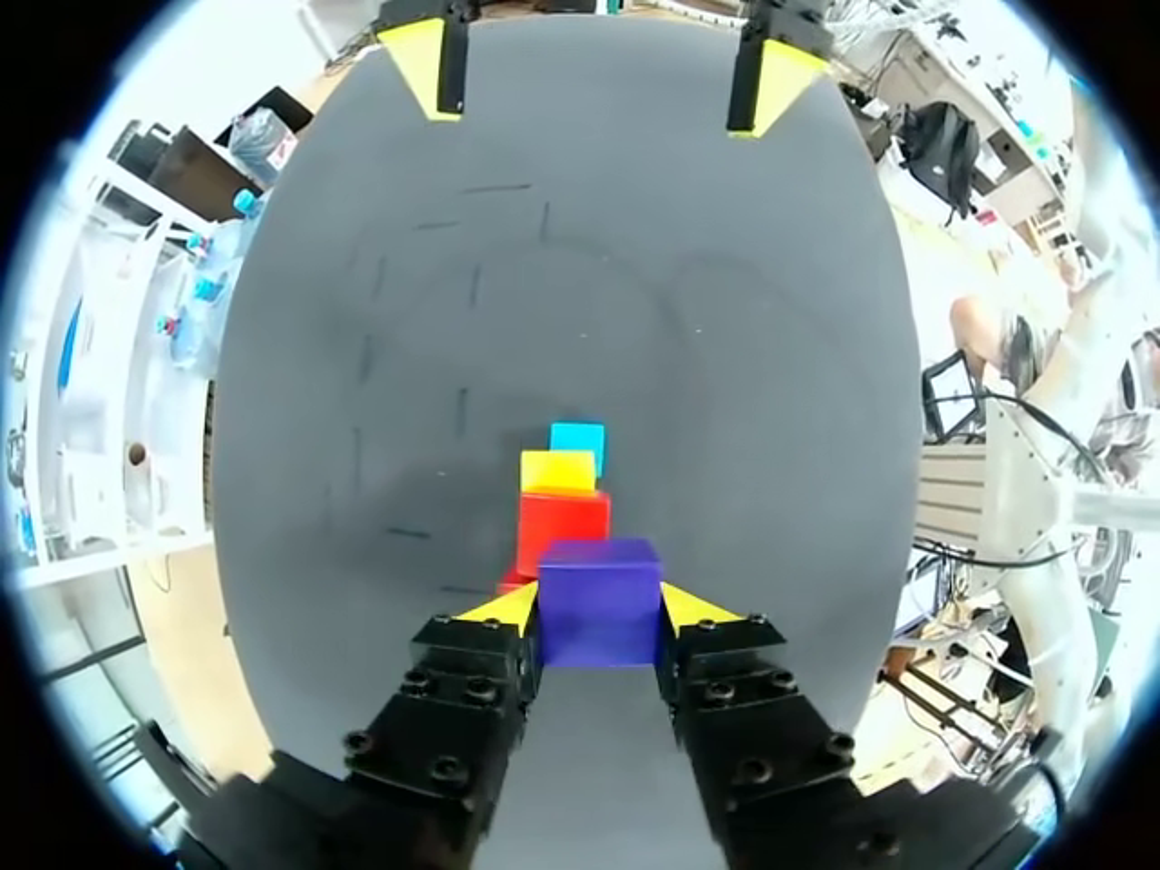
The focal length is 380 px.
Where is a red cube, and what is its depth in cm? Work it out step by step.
Position in the image: (557, 515)
Edge pixels: (519, 534), (608, 534)
Size in the image = 608 - 519 = 89 px
Physical size ≈ 3.1 cm
Depth = focal length * physical size / size in the image = 380 * 3.1 / 89 = 13.2 cm
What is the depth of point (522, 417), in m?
0.245
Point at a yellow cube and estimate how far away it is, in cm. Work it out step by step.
Position in the image: (546, 470)
Edge pixels: (520, 469), (594, 472)
Size in the image = sqrt((594 - 520)^2 + (472 - 469)^2) = 74 px
Physical size ≈ 3.1 cm
Depth = focal length * physical size / size in the image = 380 * 3.1 / 74 = 15.9 cm
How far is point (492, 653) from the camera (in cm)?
6.4
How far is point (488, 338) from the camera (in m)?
0.245
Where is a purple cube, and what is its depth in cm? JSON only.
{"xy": [599, 597], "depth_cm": 9.1}
